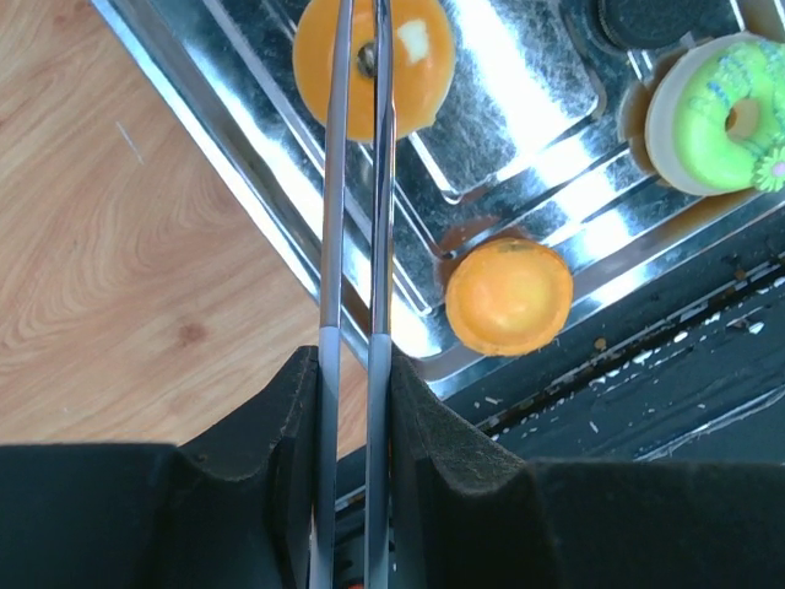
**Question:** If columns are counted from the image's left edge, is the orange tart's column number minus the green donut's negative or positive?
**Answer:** negative

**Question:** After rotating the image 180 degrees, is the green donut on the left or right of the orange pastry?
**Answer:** left

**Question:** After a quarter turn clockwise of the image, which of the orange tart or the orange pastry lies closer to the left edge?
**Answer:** the orange pastry

